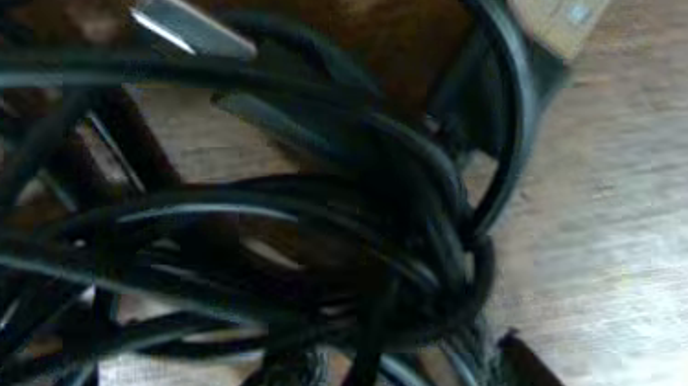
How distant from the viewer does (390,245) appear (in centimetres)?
8.8

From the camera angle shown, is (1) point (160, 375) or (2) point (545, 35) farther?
(1) point (160, 375)

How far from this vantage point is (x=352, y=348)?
0.095m

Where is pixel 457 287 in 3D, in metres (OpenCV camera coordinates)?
(0.018, 0.014, 0.091)

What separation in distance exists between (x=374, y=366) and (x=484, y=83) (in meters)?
0.047

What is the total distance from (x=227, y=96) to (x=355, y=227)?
0.082 feet

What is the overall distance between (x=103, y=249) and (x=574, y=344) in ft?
0.272

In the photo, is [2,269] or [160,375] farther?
[160,375]

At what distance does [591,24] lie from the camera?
0.080 metres

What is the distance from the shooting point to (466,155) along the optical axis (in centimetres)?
8.7

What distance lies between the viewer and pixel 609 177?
0.303 ft

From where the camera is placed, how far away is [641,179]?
9.3 centimetres

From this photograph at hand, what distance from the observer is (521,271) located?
0.102m

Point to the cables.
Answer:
[287,192]

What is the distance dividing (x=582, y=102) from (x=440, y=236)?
0.030 m

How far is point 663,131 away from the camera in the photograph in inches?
3.47

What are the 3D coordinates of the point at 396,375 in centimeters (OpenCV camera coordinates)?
(0.9, 3.1, 10.5)
